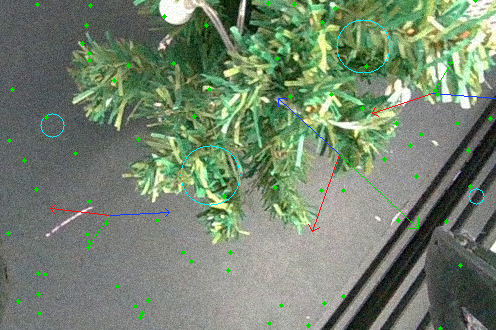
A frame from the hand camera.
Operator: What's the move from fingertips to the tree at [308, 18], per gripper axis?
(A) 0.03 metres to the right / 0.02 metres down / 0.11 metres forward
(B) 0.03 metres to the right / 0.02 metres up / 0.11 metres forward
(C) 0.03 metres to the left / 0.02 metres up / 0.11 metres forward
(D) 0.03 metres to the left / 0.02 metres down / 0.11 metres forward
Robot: (B) 0.03 metres to the right / 0.02 metres up / 0.11 metres forward
